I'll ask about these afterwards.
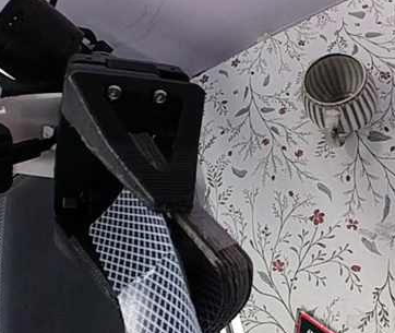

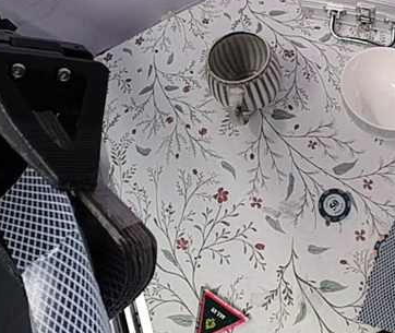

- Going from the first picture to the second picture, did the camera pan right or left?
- Right
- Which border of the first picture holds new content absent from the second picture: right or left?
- Left
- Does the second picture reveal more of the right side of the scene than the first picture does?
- Yes
